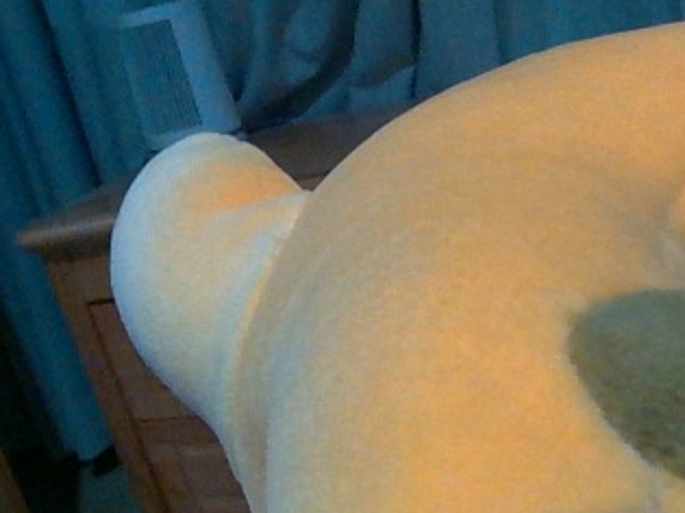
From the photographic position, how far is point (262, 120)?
111.6cm

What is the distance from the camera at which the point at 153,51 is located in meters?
1.035

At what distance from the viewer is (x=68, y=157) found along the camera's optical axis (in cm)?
122.7

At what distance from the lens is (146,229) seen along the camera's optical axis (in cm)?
15.8

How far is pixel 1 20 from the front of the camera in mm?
1182

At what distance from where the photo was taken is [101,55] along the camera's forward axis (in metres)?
1.145

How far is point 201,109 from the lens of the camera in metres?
1.040

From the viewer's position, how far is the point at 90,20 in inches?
44.60

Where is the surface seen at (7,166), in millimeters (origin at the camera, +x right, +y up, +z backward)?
(-471, 125, -1278)

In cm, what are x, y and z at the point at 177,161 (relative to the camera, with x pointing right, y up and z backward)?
(-3.1, 1.8, -17.0)

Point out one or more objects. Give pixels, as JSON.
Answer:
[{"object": "plush toy", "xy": [590, 448]}]

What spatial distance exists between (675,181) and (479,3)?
96.2cm

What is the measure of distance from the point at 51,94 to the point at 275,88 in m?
0.319

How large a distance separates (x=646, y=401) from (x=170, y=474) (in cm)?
97.5
